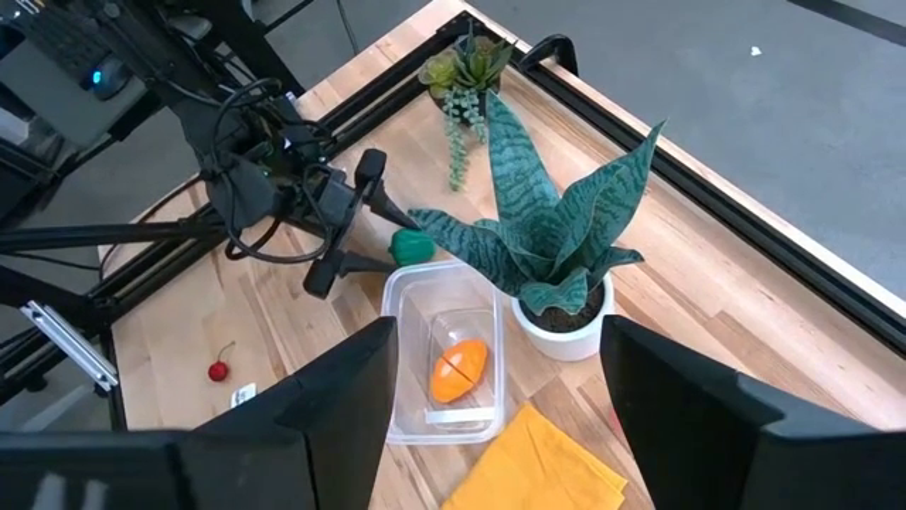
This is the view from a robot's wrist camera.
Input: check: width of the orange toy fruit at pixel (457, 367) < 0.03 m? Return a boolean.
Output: false
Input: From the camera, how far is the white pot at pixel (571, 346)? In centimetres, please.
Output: 42.5 cm
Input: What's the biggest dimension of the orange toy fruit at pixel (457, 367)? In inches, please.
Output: 3.0 in
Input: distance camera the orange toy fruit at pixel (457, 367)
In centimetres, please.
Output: 47.0 cm
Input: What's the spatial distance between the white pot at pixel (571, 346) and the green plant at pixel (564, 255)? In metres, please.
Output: 0.118 m
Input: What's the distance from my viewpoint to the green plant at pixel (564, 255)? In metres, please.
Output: 0.346 m
